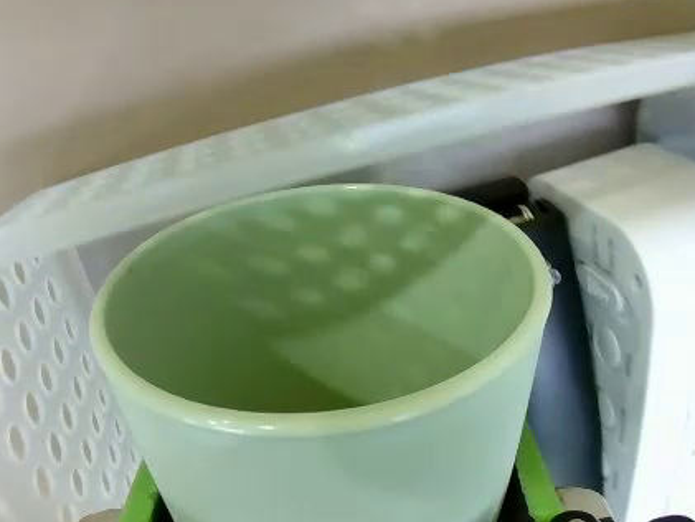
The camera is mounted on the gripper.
Of the spot at pixel (47,61) and the spot at pixel (7,413), the camera is closer to the spot at pixel (7,413).
The spot at pixel (81,235) lies at roughly 8.4 centimetres from the camera.
From the viewpoint of this photo, the spot at pixel (606,273) is 13.9 centimetres away.
In this image, the depth of the spot at pixel (78,398) is roughly 14.3 centimetres.
The distance from the camera to the spot at pixel (162,137) is 15.4 centimetres.
The Euclidean distance from the spot at pixel (81,235) to the spot at pixel (162,137) measures 7.6 centimetres.
The spot at pixel (538,212) appears at a camera distance of 15.3 centimetres.
